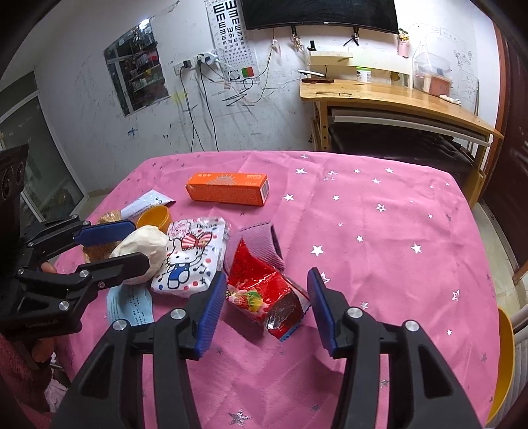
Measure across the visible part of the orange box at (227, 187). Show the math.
Real size ≈ 3.4 cm
Endpoints: (226, 203), (228, 172)
Size in pixels = √((228 - 226)² + (203 - 172)²) = 31 px
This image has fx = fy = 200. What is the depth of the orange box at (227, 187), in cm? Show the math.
Distance from the camera = focal length · real size / size in pixels = 200 · 3.4 / 31 = 21.9 cm
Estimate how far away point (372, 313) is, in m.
0.113
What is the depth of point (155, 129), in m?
1.452
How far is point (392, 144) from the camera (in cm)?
80.1
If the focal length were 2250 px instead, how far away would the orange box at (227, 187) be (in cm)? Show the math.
Distance from the camera = focal length · real size / size in pixels = 2250 · 3.4 / 31 = 246.8 cm
